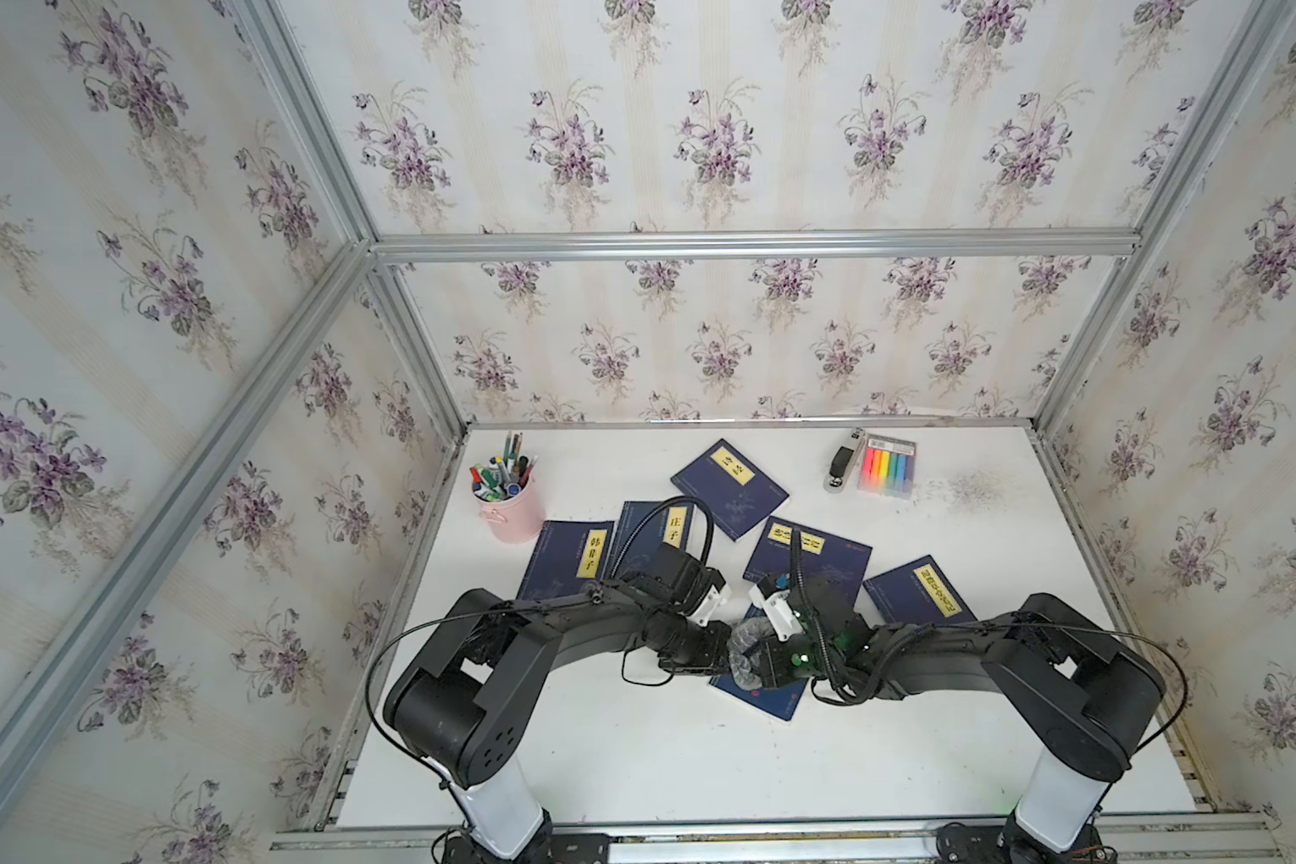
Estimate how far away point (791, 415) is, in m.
1.280
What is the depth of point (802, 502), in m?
1.110
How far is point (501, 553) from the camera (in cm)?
105.7
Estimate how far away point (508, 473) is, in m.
1.010
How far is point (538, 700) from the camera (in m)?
0.510
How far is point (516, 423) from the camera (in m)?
1.272
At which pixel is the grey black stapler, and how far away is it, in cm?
(842, 468), 111.3 cm
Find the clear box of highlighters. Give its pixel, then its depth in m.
(888, 465), 1.158 m
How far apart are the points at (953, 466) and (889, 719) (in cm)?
51.8
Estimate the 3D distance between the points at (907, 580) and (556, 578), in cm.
56.9
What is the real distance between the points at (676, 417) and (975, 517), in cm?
60.4
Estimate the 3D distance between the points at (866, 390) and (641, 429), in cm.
46.2
